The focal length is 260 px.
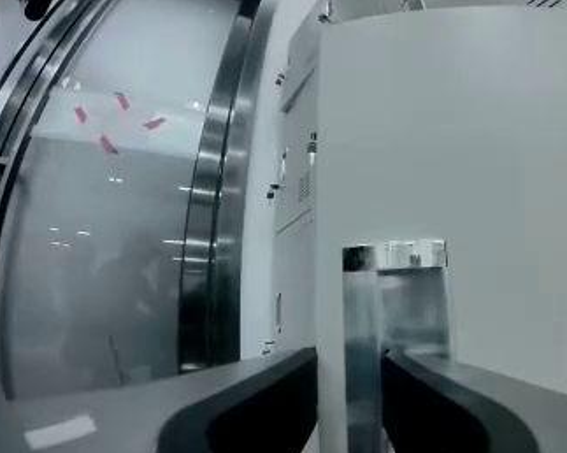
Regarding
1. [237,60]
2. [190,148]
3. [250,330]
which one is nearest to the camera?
[250,330]

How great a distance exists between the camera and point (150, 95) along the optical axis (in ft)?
3.461

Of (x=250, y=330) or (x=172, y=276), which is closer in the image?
(x=250, y=330)

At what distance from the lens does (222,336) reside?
716 mm

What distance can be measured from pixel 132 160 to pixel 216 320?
2.202ft

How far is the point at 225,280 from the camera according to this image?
0.762 meters

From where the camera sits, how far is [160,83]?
1.083 m

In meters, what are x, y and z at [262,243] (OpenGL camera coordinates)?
(-0.064, -0.050, -0.814)

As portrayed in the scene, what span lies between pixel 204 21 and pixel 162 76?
44.5 centimetres

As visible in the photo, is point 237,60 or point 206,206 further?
point 237,60

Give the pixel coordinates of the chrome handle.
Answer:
(399, 297)

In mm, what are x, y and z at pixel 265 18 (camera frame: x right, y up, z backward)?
(-130, 950, -1075)

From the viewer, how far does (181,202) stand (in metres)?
0.985

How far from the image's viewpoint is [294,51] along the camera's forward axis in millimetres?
907

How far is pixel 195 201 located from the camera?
98.3 centimetres

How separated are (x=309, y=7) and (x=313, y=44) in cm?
66.0

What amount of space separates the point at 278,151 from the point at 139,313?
2.322ft

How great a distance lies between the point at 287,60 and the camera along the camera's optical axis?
1004mm
